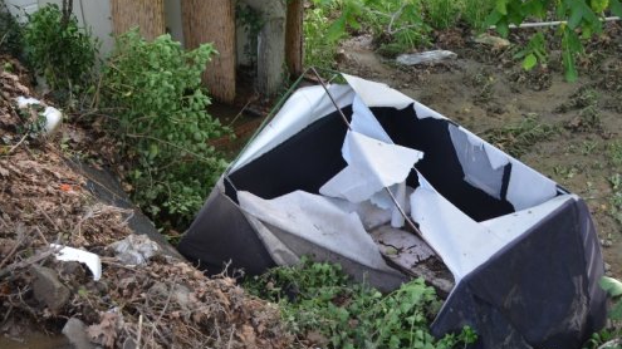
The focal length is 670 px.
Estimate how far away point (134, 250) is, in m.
2.84
